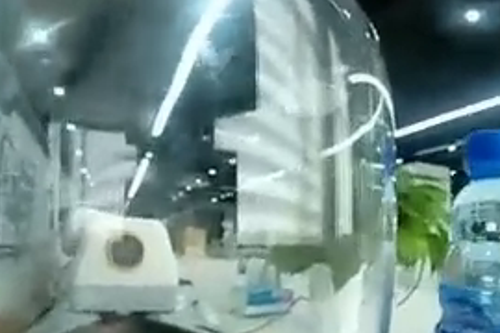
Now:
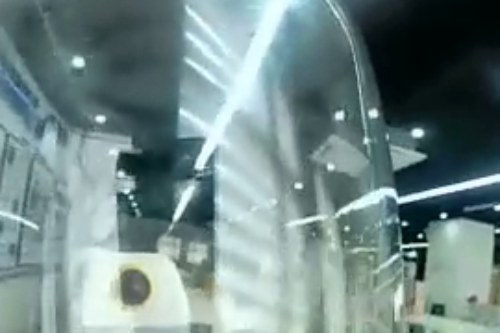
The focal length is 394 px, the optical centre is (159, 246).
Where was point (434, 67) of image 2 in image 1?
[378, 12]
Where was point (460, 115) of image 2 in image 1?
[405, 57]
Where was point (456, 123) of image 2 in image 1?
[401, 65]
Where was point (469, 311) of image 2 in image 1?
hidden
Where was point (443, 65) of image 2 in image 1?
[387, 10]
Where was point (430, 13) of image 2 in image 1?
out of view
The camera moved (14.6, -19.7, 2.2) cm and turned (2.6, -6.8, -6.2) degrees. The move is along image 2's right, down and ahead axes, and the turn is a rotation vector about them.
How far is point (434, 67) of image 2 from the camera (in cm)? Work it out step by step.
In image 1: (378, 12)
Lens distortion: too large to triangulate
Depth ≈ 211.1 cm
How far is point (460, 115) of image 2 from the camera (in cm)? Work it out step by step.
In image 1: (405, 57)
Lens distortion: too large to triangulate
Depth ≈ 247.9 cm
